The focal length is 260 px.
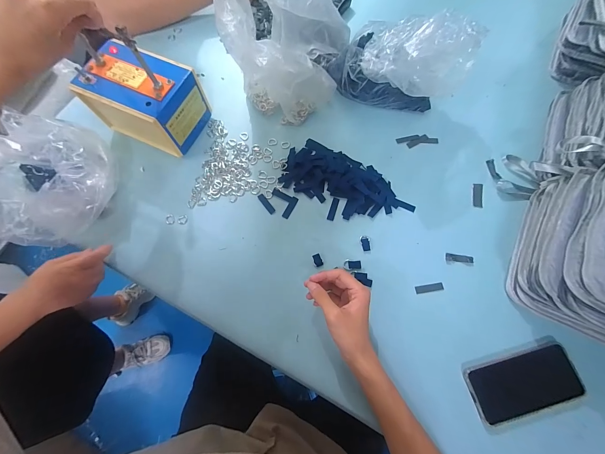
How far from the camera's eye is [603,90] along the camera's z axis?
459 mm

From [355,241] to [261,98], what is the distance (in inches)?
14.17

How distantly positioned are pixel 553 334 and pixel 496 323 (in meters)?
0.09

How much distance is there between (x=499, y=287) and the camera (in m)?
0.46

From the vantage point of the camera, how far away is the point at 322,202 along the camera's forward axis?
20.08 inches

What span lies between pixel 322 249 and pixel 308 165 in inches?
6.68

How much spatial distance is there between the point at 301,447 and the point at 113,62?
31.47 inches

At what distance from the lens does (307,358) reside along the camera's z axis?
0.43 meters

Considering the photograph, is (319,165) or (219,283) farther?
(319,165)

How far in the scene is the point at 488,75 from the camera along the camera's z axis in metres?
0.60

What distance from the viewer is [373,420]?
39.0cm

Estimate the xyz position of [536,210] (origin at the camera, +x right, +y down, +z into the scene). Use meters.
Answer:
(0.414, -0.030, 0.469)

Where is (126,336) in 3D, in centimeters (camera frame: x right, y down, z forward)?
(-71.6, 44.7, 107.6)

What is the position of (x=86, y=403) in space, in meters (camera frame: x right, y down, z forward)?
(-0.571, 0.466, 0.701)

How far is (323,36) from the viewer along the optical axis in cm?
51.3

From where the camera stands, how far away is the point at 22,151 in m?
0.43

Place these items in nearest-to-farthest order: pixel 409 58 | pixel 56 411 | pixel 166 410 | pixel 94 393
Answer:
pixel 409 58, pixel 56 411, pixel 94 393, pixel 166 410

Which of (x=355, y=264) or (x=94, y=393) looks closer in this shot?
(x=355, y=264)

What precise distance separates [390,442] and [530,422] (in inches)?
9.34

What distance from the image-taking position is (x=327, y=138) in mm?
556

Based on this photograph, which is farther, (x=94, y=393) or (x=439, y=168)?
(x=94, y=393)

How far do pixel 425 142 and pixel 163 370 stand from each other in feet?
4.16

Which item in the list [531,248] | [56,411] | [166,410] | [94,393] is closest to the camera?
[531,248]
